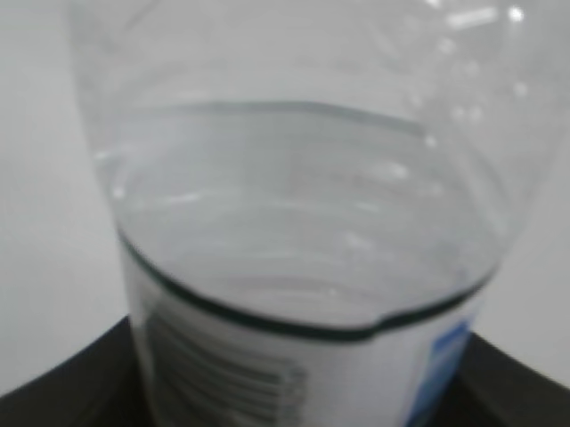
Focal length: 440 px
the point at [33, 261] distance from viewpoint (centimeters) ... 35
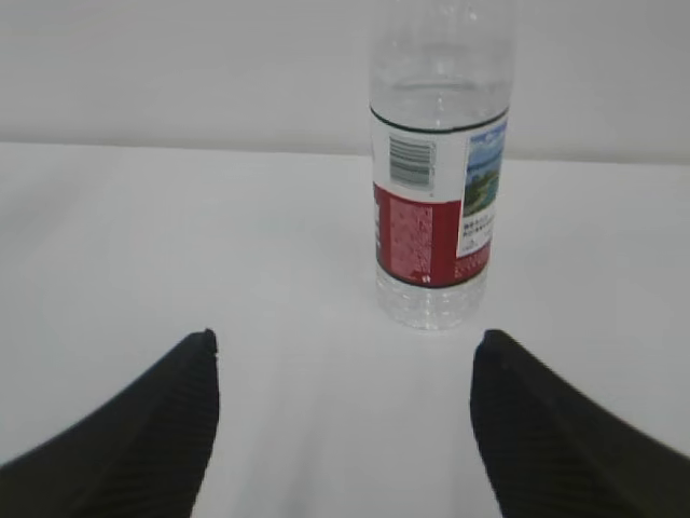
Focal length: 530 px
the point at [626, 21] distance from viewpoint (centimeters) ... 38
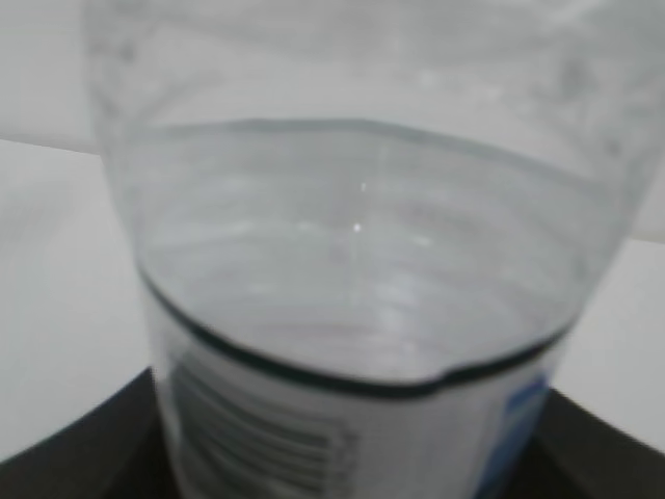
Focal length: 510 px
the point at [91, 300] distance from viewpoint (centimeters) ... 34
